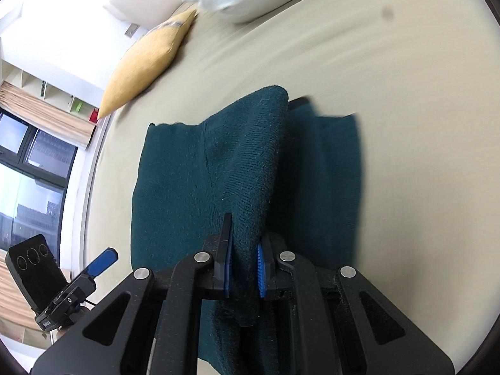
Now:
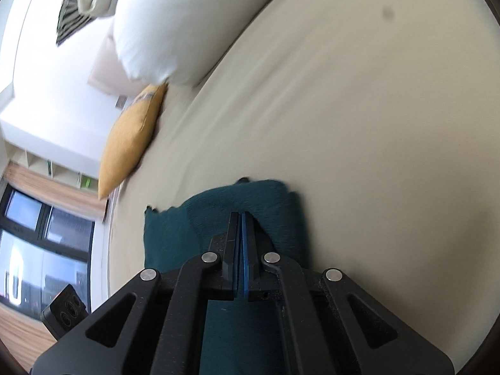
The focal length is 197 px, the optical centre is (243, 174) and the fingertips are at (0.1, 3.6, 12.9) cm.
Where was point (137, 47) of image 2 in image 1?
out of view
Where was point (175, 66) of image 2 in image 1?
out of view
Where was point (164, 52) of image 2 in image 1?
out of view
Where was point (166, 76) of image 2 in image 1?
[228, 5]
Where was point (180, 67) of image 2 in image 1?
[245, 1]
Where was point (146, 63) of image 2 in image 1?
out of view
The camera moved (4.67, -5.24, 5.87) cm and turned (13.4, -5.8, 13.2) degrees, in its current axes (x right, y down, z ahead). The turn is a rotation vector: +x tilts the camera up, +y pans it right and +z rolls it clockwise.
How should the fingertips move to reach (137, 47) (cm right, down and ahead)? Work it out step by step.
In image 1: out of view, so can't triangulate
Depth: about 19.2 cm
Right of the camera: about -14.1 cm
Down from the camera: about -16.8 cm
Offset = (right, down, depth) - fingertips = (-14.1, -16.8, 19.2) - (0.1, 3.6, 12.9) = (-14.2, -20.4, 6.3) cm
Between the fingers? no
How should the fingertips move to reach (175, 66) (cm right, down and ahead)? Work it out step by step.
In image 1: out of view, so can't triangulate
Depth: about 22.7 cm
Right of the camera: about -9.2 cm
Down from the camera: about -14.6 cm
Offset = (right, down, depth) - fingertips = (-9.2, -14.6, 22.7) - (0.1, 3.6, 12.9) = (-9.3, -18.2, 9.8) cm
Between the fingers? no
